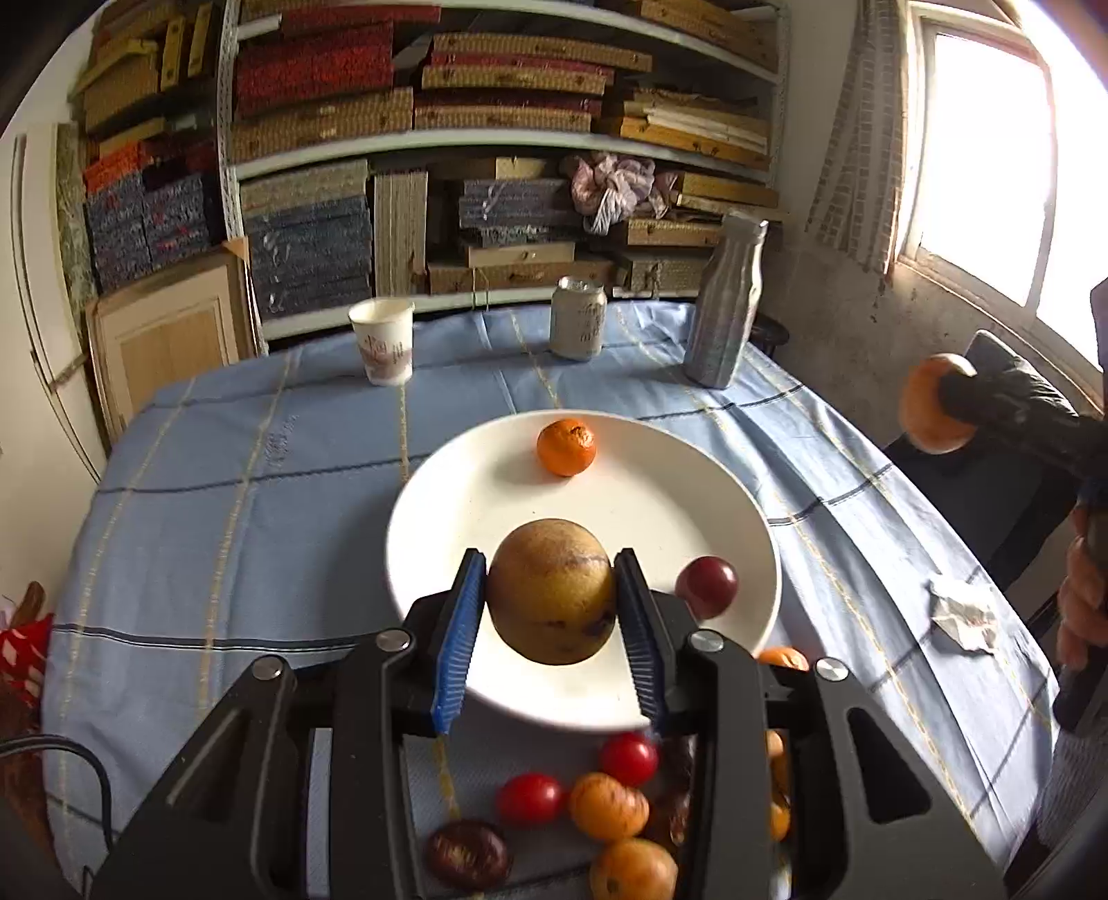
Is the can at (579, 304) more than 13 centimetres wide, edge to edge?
no
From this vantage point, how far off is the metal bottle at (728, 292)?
about 42.0 centimetres
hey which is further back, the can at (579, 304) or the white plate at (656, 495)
the can
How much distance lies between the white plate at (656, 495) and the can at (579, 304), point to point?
about 24.7 centimetres
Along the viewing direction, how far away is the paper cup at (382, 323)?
about 39.1 centimetres
